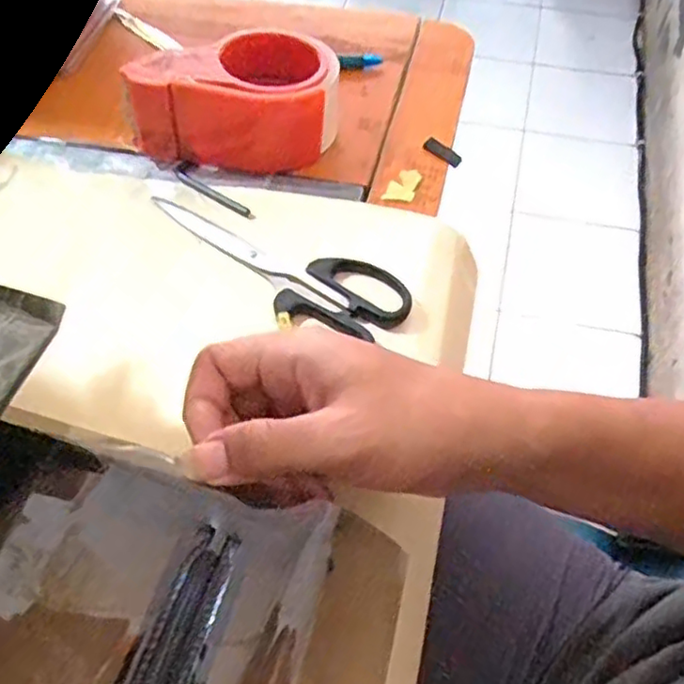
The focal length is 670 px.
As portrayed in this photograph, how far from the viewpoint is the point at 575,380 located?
1426 millimetres

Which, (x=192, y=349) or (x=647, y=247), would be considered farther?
(x=647, y=247)

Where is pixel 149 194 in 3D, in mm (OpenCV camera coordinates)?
(-134, -103, 464)

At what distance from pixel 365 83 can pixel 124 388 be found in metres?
0.316

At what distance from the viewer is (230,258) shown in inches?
16.71

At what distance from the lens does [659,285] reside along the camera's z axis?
140.3cm

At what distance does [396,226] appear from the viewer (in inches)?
17.36

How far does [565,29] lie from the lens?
2.091 meters

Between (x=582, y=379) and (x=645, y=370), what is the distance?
0.416 feet

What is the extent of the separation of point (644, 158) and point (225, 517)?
1783 millimetres

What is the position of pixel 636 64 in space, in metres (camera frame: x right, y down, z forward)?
(0.866, -0.816, 1.956)

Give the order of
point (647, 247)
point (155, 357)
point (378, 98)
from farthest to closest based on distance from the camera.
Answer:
point (647, 247), point (378, 98), point (155, 357)

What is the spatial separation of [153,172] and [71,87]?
0.140m

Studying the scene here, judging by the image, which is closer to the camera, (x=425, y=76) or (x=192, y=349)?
(x=192, y=349)

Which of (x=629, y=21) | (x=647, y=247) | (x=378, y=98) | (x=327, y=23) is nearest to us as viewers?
(x=378, y=98)

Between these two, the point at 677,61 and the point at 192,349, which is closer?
the point at 192,349

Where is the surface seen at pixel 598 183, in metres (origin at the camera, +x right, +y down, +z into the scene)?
(0.632, -0.391, 1.642)

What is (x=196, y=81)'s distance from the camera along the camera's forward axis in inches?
17.01

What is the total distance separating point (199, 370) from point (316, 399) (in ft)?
0.188

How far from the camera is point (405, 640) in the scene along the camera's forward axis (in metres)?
0.354

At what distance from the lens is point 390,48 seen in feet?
1.826

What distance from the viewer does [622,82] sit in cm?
195.2

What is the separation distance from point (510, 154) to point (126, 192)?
4.762 ft
